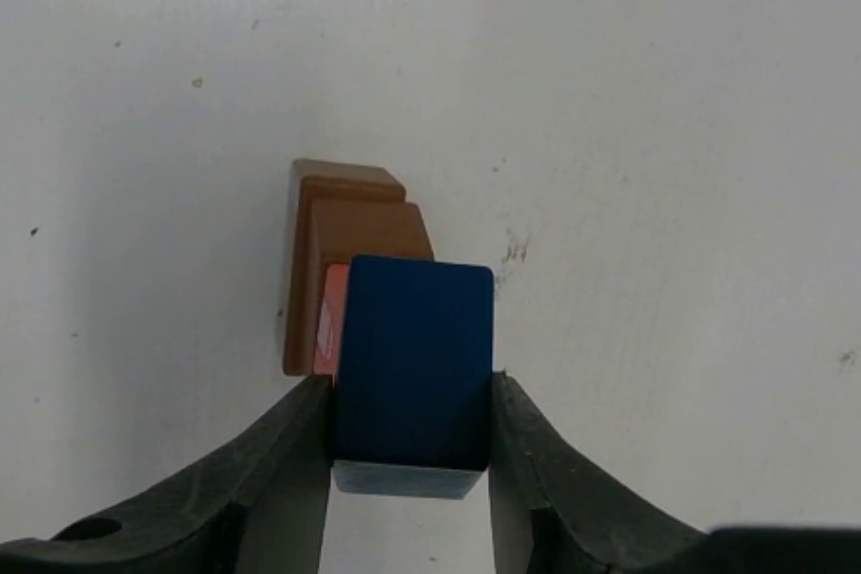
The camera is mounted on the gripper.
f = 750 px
Query: Compute the real length of the blue wedge seen at (417, 360). Report lengths in metres. Tell me briefly.
Result: End to end, the blue wedge seen at (417, 360) spans about 0.049 metres.
Query: In the real world, how wide is the blue wedge seen at (417, 360)? Report lengths in metres. Tell me briefly.
Result: The breadth of the blue wedge seen at (417, 360) is about 0.029 metres.
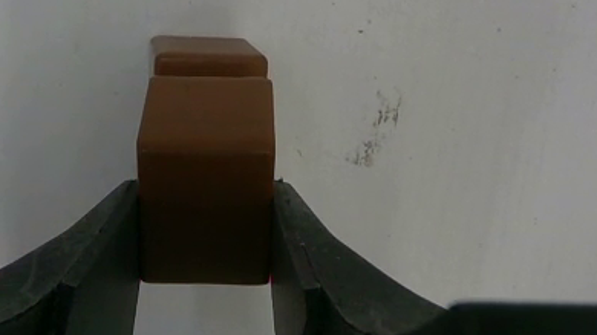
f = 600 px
Query: Compute the real length of the held brown block seen at (207, 176). Report lengths in metres. Tell me briefly.
Result: End to end, the held brown block seen at (207, 176) spans about 0.047 metres.
Query: In the real world, how wide is the held brown block seen at (207, 176)? Report lengths in metres. Tell me briefly.
Result: The breadth of the held brown block seen at (207, 176) is about 0.028 metres.
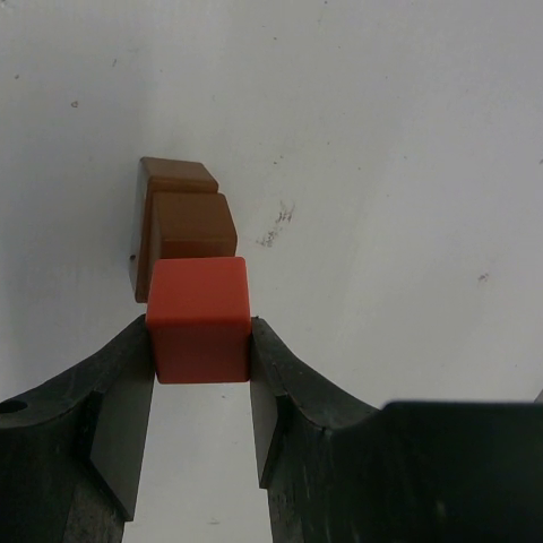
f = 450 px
Query: In the real world, how wide is the red cube seen at (200, 320)? Report lengths in metres. Tell me briefly.
Result: The breadth of the red cube seen at (200, 320) is about 0.030 metres.
